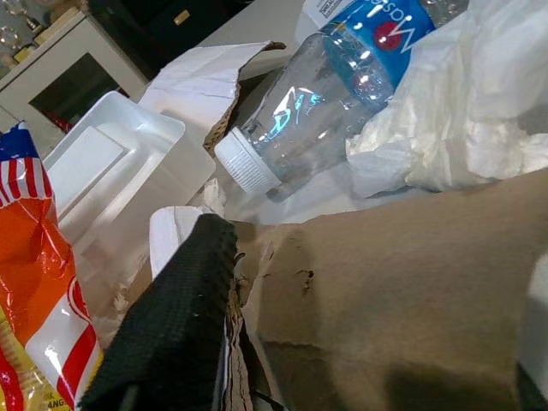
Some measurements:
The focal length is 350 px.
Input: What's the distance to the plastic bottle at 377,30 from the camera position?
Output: About 12.4 cm.
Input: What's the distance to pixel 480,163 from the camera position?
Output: About 9.6 cm.
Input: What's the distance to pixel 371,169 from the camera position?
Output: About 11.9 cm.
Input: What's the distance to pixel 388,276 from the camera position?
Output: About 9.5 cm.
